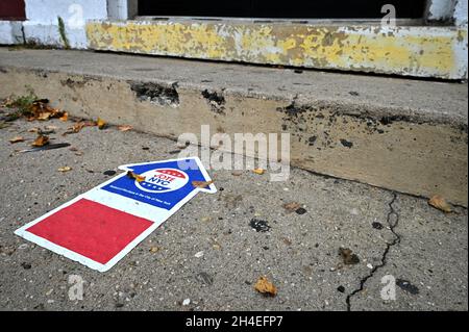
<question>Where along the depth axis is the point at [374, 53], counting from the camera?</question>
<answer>1379 millimetres.</answer>
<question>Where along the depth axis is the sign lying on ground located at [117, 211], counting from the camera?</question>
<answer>1054 millimetres.</answer>
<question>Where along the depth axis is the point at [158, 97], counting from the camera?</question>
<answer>1385 millimetres.</answer>
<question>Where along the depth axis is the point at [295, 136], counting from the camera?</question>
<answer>1199 millimetres.</answer>
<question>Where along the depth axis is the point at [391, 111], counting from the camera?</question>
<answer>1071 millimetres.</answer>
